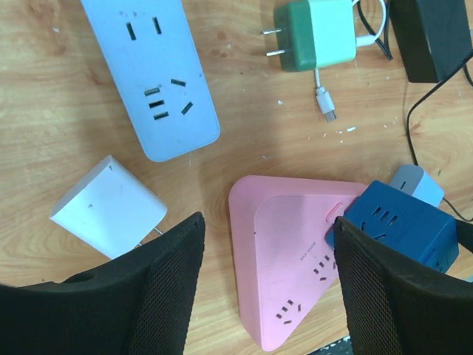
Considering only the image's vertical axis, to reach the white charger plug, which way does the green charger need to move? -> down
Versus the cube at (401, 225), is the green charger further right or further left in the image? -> left
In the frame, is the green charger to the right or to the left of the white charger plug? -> right
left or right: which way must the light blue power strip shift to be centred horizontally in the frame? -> right
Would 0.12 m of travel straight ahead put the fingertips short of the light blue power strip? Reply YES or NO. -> NO
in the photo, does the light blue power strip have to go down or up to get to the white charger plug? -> down
